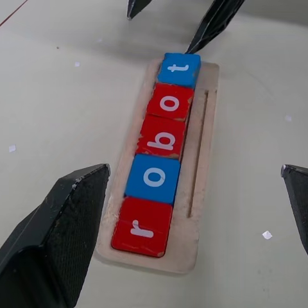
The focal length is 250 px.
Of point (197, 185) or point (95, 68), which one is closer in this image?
point (197, 185)

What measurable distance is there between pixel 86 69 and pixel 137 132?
0.271ft

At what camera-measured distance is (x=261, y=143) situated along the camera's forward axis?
0.607 ft

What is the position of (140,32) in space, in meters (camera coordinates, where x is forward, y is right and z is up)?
(0.248, -0.013, 0.118)

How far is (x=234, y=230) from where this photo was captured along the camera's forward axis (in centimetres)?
15.7

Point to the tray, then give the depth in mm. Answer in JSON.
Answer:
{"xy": [202, 160], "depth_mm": 178}

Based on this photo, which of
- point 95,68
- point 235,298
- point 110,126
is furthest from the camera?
point 95,68

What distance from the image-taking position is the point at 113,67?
229mm

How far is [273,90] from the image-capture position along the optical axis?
208 mm

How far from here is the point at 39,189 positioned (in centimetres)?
17.9

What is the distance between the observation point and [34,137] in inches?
7.84

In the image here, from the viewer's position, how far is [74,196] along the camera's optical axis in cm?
7.3

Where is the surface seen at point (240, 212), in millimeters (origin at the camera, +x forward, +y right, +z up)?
(162, 56, -39)

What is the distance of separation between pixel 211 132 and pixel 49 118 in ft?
0.42

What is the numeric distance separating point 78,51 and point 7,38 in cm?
7.4

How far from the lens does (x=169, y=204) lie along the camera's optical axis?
158 mm

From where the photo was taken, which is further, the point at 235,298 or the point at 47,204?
the point at 235,298

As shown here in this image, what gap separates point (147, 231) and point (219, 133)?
92mm
